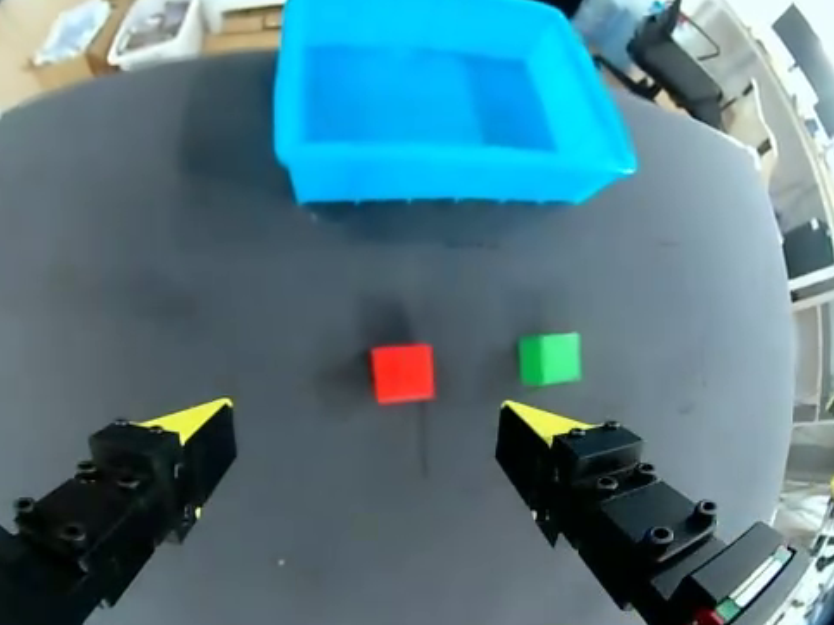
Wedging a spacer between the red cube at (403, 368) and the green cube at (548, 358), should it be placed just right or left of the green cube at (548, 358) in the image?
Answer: left
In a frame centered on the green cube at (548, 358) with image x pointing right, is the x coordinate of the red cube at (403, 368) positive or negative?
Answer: negative
